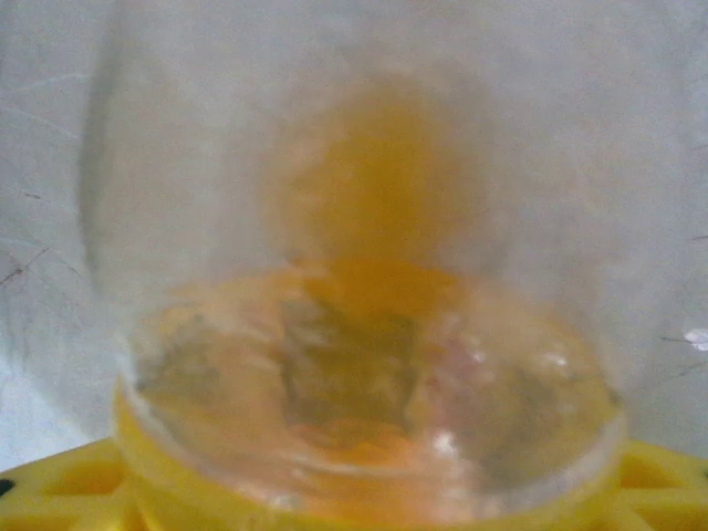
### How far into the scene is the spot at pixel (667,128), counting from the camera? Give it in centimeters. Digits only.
7.0

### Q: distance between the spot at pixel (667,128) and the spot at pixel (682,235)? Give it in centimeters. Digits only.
1.8

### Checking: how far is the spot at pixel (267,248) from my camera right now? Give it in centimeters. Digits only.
9.6

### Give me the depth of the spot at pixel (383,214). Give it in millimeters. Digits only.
87

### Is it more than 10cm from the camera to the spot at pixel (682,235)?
no

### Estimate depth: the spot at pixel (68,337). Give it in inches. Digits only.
4.6

